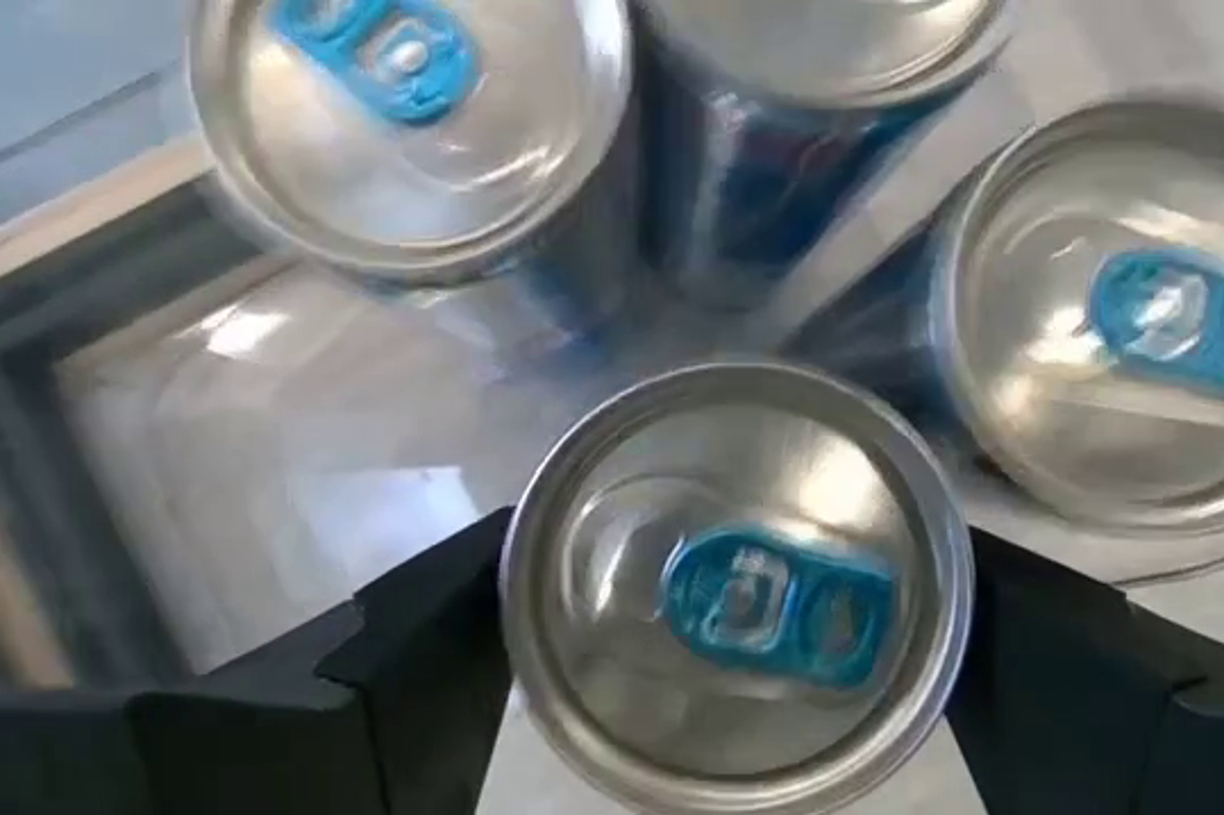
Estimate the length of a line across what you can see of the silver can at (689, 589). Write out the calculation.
Actual size ≈ 5.0 cm
Endpoints: (502, 589), (970, 589)
Size in pixels = 970 - 502 = 468 px
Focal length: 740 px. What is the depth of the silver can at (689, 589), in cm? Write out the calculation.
Depth = focal length × actual size / size in pixels = 740 × 5.0 / 468 = 7.9 cm
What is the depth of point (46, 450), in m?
0.214
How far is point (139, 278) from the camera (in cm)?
21.9
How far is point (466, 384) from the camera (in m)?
0.221
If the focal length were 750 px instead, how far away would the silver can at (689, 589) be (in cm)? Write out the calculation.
Depth = focal length × actual size / size in pixels = 750 × 5.0 / 468 = 8.0 cm
